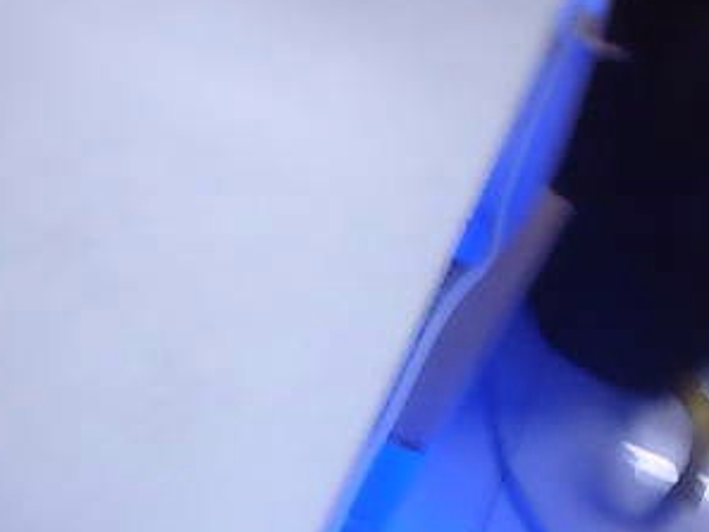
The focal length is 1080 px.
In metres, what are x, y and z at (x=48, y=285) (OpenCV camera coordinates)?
(-0.095, 0.006, 0.331)

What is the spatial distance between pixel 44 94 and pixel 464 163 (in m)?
0.143

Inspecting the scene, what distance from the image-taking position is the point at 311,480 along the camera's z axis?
0.314m

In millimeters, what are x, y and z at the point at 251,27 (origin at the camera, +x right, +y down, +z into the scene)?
(-36, -84, 385)

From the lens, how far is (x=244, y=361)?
328 mm

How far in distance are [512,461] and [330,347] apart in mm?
887

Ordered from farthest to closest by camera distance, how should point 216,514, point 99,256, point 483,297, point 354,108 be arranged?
point 483,297 > point 354,108 > point 99,256 > point 216,514

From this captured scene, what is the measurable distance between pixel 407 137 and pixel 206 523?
149 millimetres

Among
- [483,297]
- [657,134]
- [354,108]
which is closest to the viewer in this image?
[354,108]

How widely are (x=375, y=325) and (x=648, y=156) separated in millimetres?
724

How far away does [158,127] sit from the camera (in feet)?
1.186

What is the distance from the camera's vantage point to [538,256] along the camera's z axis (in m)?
0.838

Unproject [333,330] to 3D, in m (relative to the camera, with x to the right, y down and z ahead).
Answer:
(-0.007, 0.020, 0.337)

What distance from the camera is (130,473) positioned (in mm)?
308

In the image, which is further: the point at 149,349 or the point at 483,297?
the point at 483,297

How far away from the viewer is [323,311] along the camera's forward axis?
1.113 feet

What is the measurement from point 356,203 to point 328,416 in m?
0.075

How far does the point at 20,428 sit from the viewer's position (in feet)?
1.014

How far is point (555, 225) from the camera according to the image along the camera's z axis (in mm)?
860

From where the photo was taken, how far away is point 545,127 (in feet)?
2.062

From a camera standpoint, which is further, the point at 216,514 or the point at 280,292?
the point at 280,292

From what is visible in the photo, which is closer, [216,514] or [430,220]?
[216,514]

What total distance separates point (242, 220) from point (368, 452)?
0.085m
